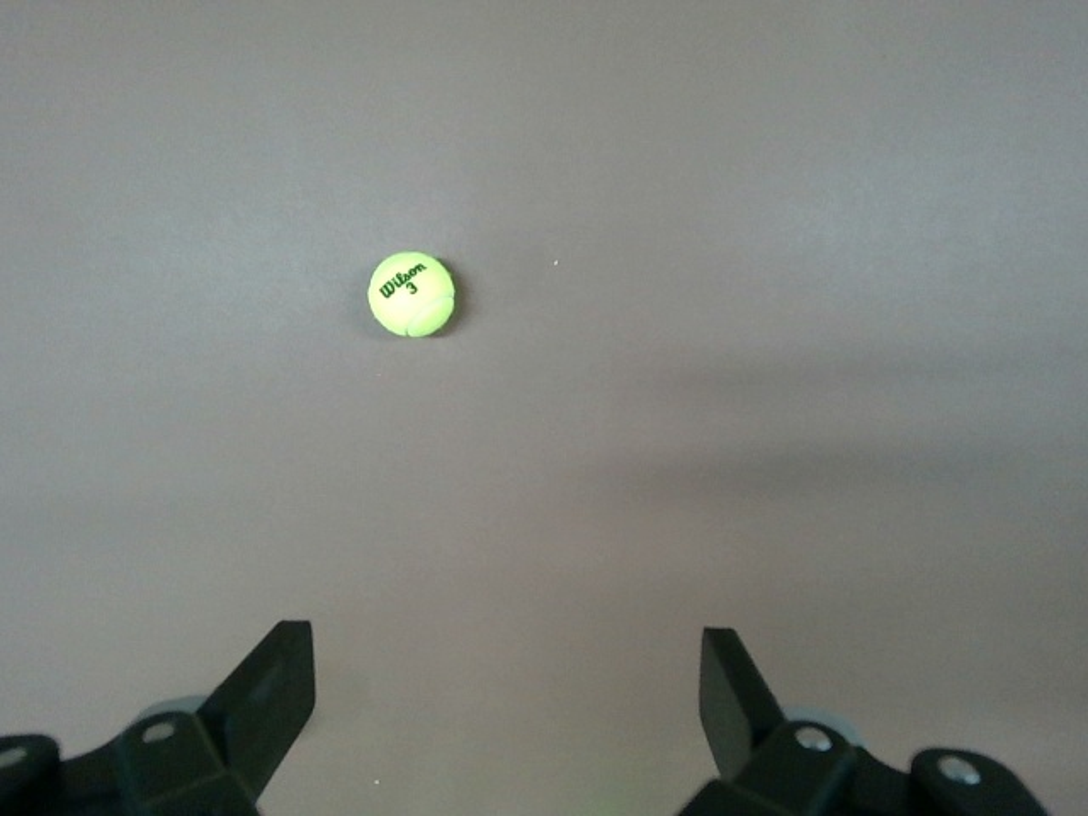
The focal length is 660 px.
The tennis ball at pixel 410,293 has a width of 2.6 inches.
